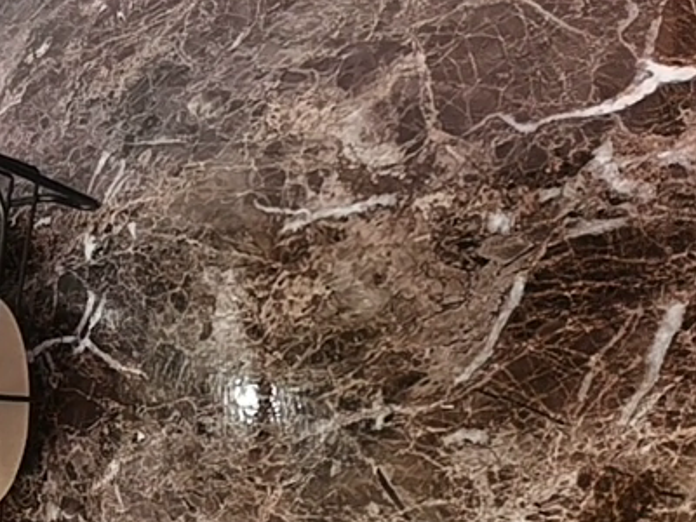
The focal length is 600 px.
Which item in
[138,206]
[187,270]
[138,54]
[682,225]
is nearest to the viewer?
[682,225]

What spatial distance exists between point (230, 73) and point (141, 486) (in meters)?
0.190

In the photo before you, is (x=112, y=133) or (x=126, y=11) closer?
(x=112, y=133)

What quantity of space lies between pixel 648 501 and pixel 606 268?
0.246 feet

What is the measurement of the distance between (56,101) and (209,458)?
0.764ft

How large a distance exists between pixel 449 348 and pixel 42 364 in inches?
8.25

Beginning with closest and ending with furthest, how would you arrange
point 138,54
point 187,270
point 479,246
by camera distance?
point 479,246, point 187,270, point 138,54

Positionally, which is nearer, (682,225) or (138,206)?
(682,225)

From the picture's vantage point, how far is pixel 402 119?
0.729 feet

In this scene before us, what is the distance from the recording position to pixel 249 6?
0.269 m

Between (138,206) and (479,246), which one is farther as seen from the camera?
(138,206)

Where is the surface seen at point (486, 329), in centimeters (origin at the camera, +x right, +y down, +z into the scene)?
(4.6, 2.2, 19.3)

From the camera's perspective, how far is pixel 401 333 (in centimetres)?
20.5

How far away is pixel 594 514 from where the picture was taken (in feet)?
0.543

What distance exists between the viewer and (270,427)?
0.217 metres

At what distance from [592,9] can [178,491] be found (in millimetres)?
251

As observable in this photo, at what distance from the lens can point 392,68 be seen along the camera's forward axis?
22.8cm

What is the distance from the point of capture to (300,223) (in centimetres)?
23.1

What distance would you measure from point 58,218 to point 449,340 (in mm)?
219

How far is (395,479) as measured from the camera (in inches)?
7.64

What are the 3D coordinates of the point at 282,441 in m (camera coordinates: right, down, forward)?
(-0.024, 0.067, 0.214)

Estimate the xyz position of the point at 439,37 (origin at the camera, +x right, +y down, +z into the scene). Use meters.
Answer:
(0.037, -0.088, 0.223)

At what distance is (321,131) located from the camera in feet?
0.775
